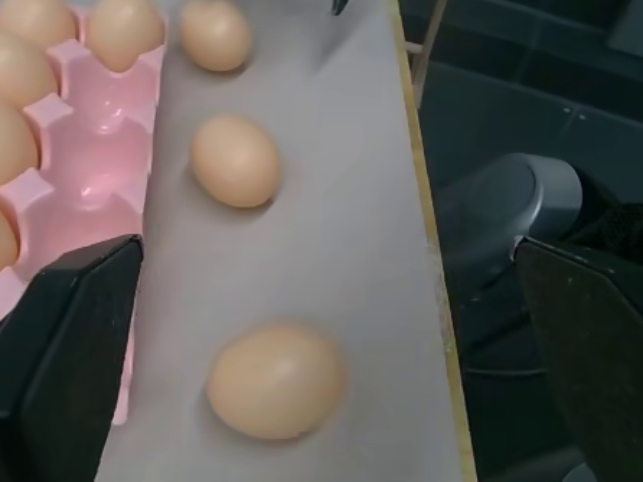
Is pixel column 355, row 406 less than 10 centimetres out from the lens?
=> no
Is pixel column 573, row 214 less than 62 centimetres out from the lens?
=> yes
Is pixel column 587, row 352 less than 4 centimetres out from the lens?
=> no
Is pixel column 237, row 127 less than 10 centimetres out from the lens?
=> no
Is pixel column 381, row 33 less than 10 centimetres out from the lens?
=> no
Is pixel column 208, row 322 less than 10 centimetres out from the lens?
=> no
